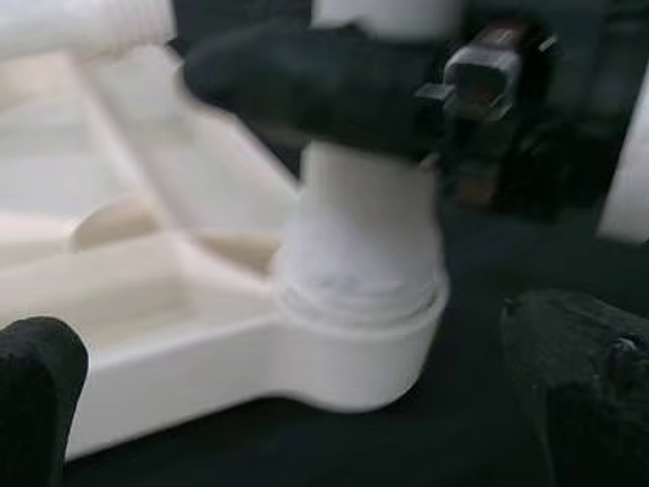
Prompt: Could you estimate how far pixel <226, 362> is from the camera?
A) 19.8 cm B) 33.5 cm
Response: A)

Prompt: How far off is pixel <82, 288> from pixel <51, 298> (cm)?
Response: 1.1 cm

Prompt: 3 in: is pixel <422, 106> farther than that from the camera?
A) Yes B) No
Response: A)

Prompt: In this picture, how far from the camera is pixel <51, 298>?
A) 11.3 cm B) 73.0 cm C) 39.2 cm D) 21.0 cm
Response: D)

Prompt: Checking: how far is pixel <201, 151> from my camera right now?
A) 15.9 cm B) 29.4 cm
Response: B)

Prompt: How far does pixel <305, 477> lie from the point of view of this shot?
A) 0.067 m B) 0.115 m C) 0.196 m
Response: C)

